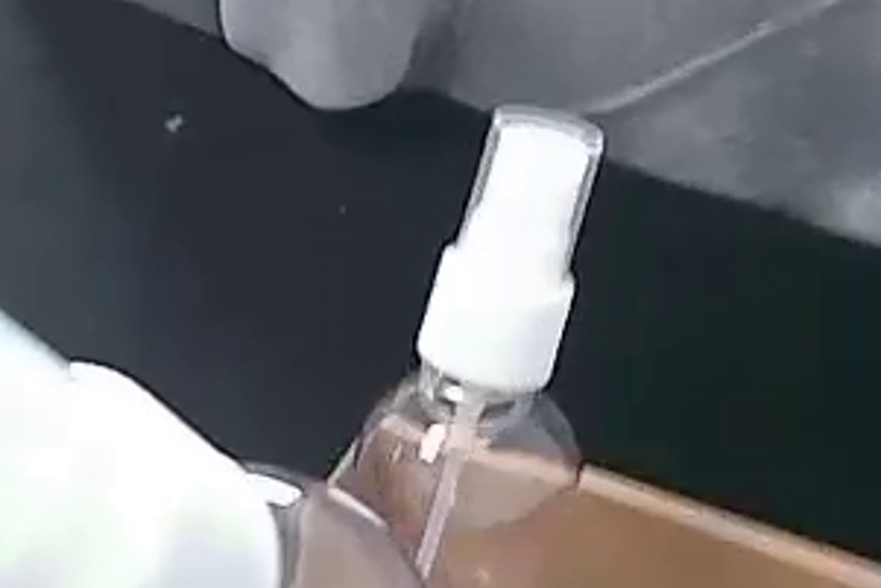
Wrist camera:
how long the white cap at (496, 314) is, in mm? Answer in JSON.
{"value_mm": 45}
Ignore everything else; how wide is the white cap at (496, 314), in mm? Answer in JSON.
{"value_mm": 18}
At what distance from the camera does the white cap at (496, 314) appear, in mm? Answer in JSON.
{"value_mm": 214}
